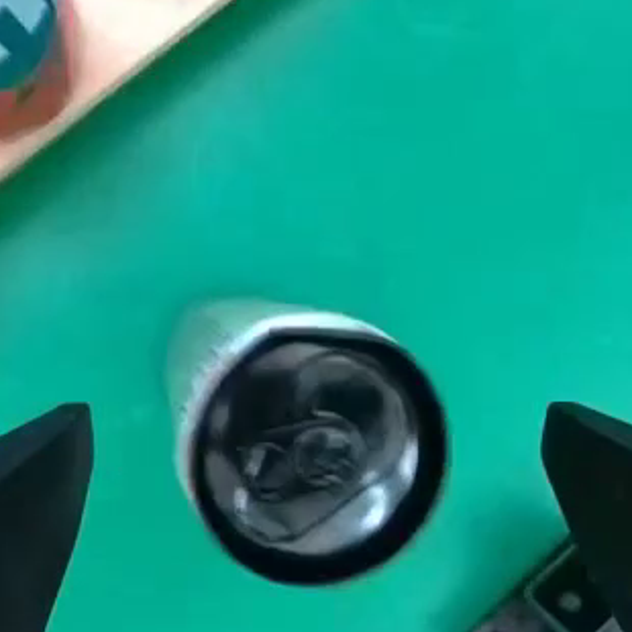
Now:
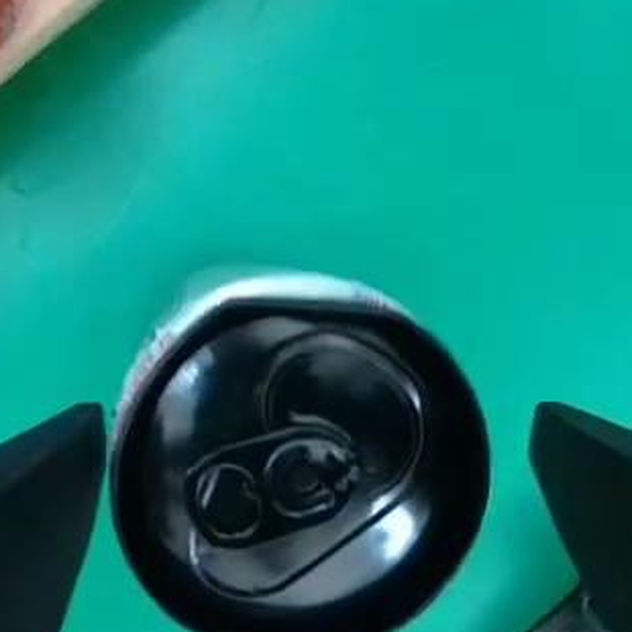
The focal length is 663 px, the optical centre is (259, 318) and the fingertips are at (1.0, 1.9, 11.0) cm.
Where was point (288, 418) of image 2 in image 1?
[312, 413]
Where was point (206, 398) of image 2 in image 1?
[255, 397]
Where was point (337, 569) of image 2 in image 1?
[334, 521]
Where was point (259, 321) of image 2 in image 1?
[284, 344]
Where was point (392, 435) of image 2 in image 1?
[379, 429]
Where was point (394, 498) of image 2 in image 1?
[377, 476]
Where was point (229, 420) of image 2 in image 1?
[270, 413]
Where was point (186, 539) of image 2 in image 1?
[234, 495]
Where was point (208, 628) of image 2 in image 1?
[248, 561]
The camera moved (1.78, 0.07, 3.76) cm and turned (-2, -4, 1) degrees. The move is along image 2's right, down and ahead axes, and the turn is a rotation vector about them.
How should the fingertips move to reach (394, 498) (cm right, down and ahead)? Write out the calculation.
Match in image 1: (377, 476)
Lens distortion: small
With the camera's turn undone = (377, 476) rotated by (2, 4, -1) degrees = (427, 451)
Disparity in y = 451 - 498 = -47 px
Pixels from centre = 451 - 318 = 133 px
Depth = (focal length · move down - pixels from centre · move ahead) / disparity = (663 · 0.07 - 133 · 3.76) / (-47) = (46.41 - 500.08) / (-47) = -453.67 / (-47) = 9.7 cm
Right of the camera = (x - centre x) · depth / focal length = (394 - 259) · 9.7 / 663 = 2.0 cm
Down from the camera = (y - centre y) · depth / focal length = (498 - 318) · 9.7 / 663 = 2.6 cm
Offset = (right, down, depth) - fingertips = (2.0, 2.6, 9.7) - (1.0, 1.9, 11.0) = (1.0, 0.7, -1.3) cm
Between the fingers? yes
